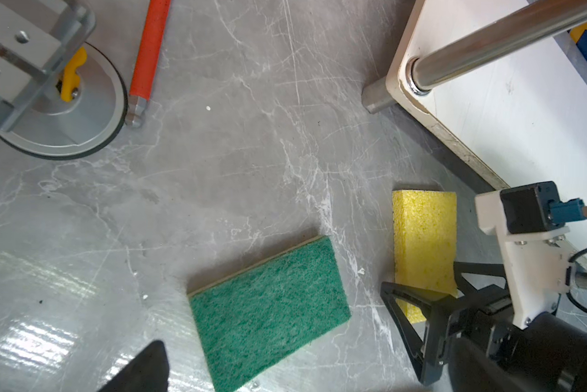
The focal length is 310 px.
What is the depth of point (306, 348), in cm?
25.5
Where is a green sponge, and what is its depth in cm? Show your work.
Pixel: (273, 306)
Edges: (202, 347), (342, 285)
Span in the image = √((342 - 202)² + (347 - 285)²) = 153 px
Actual span ≈ 11.0 cm
Depth = focal length · actual span / span in the image = 310 · 11.0 / 153 = 22.3 cm
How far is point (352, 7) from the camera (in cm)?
30.4
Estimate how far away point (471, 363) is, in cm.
8.6
